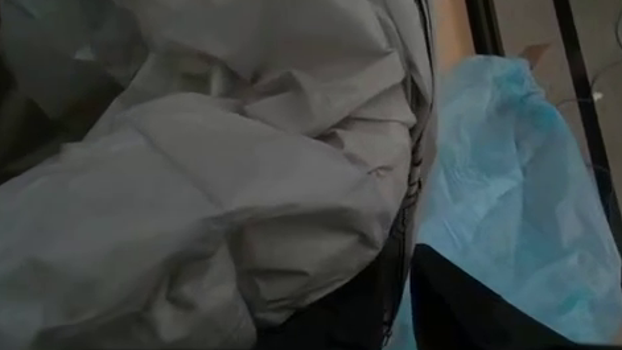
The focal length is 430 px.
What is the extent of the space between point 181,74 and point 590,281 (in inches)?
8.17

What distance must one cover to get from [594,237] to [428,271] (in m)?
0.192

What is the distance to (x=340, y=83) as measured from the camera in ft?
0.325

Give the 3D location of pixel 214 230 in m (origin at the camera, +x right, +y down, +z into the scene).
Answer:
(-0.016, 0.009, 0.075)

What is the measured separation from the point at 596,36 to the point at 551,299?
5.458ft

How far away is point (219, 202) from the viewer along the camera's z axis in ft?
0.249

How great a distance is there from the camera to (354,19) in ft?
0.315

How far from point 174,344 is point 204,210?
0.023 metres

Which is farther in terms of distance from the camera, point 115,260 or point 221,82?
point 221,82

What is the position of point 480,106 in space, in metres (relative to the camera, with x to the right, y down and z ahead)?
(0.109, -0.044, 0.269)

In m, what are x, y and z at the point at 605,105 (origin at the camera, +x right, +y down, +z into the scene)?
(1.040, -0.248, 1.429)

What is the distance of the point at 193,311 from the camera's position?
0.075 m

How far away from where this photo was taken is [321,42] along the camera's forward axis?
9.9 centimetres

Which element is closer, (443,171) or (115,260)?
(115,260)

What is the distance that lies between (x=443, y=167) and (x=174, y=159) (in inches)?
7.39

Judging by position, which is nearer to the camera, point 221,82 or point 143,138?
point 143,138

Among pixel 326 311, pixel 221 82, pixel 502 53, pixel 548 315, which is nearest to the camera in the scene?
pixel 326 311

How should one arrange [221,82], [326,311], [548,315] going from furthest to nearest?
[548,315]
[221,82]
[326,311]

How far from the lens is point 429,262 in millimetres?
87

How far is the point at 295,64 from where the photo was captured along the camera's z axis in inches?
4.07

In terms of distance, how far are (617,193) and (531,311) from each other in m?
1.514

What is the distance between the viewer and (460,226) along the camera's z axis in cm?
22.2

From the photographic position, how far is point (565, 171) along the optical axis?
25.2cm
